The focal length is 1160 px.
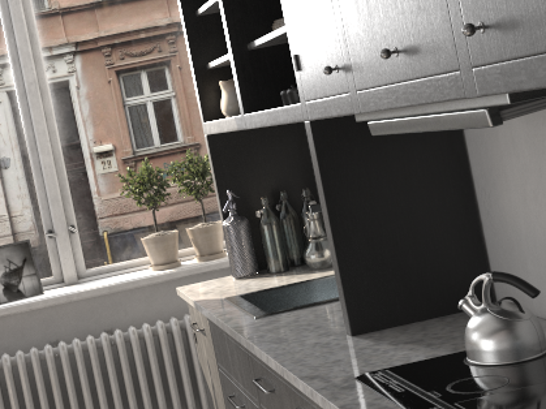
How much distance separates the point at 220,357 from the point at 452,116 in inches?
82.7

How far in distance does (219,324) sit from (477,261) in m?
0.94

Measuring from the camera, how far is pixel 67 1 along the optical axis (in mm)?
5353

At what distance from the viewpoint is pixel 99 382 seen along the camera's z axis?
504cm

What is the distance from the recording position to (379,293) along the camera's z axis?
3.12 m

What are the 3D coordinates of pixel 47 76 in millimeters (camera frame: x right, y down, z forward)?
(-1058, -604, 5347)

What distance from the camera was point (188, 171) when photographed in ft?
17.6

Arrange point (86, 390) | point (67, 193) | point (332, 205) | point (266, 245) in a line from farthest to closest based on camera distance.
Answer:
1. point (67, 193)
2. point (86, 390)
3. point (266, 245)
4. point (332, 205)

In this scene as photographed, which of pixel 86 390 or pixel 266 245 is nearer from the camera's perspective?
pixel 266 245

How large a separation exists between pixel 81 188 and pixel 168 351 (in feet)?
2.95

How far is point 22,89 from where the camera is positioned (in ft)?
17.4

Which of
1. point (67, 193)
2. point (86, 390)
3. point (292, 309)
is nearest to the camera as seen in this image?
point (292, 309)

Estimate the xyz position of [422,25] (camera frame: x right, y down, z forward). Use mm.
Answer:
(272, -329, 2159)

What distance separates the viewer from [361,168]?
122 inches

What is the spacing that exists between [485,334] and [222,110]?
7.12 feet

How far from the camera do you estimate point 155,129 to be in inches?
215

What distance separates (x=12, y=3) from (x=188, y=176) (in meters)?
1.15

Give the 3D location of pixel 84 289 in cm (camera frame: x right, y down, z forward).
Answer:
(-84, 38, 512)

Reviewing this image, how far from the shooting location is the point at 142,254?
216 inches

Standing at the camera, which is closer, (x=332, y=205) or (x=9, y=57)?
(x=332, y=205)

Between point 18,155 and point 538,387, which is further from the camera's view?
point 18,155

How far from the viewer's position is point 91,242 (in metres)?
5.42

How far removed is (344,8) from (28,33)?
3.02 metres
